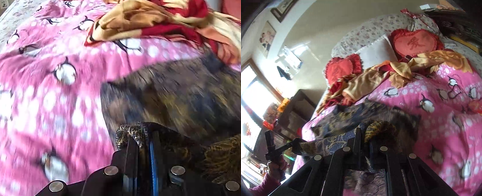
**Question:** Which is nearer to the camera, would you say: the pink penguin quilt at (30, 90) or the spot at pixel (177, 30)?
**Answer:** It looks like the pink penguin quilt at (30, 90) is nearer.

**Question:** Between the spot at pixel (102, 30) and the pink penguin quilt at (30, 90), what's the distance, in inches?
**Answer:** Somewhere around 5.6 in.

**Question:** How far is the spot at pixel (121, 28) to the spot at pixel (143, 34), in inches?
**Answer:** I'd say 1.6 in.

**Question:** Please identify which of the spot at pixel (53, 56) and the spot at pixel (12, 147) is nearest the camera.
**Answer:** The spot at pixel (12, 147) is closer to the camera.

